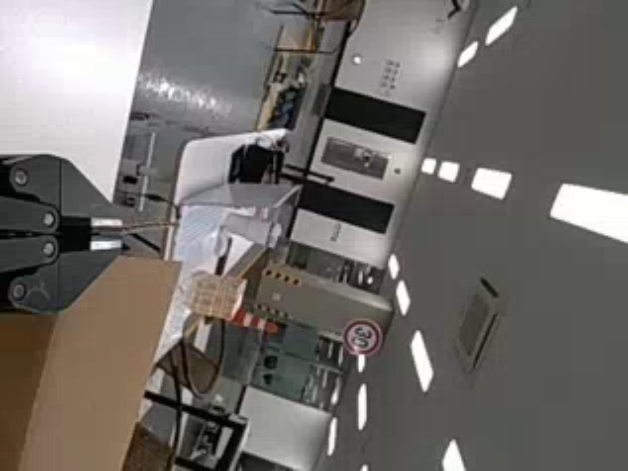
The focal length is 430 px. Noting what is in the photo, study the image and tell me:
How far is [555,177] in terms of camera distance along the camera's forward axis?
371.8cm

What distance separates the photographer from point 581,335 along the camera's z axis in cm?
270.1

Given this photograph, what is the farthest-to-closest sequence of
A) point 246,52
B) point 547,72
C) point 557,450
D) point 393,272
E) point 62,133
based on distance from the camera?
point 393,272
point 547,72
point 246,52
point 557,450
point 62,133

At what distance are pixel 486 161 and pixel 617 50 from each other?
8.075ft

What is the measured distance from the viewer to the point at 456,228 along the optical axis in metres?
6.085

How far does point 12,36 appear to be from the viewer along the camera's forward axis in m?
0.326

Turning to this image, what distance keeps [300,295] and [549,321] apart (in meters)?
5.798

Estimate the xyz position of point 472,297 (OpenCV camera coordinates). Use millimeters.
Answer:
(1653, 654, 4569)

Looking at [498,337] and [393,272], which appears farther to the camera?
[393,272]

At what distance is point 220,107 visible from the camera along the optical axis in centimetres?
333.6

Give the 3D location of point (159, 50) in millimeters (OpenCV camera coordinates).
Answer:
(-821, -985, 2222)

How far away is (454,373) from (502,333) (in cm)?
97.2

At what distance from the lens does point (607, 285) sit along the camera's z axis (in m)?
2.617

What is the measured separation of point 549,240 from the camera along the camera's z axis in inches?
136.30

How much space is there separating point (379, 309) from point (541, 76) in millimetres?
4942

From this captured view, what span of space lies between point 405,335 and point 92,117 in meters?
7.025

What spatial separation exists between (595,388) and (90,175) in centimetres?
284.0

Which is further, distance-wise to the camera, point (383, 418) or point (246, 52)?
point (383, 418)

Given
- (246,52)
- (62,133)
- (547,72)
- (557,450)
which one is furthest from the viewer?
(547,72)

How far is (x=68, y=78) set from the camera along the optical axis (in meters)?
0.392

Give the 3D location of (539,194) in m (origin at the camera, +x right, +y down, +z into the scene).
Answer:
(2.013, -0.365, 3.912)

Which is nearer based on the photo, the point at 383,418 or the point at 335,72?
the point at 383,418

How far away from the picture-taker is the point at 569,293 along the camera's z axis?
2955 millimetres
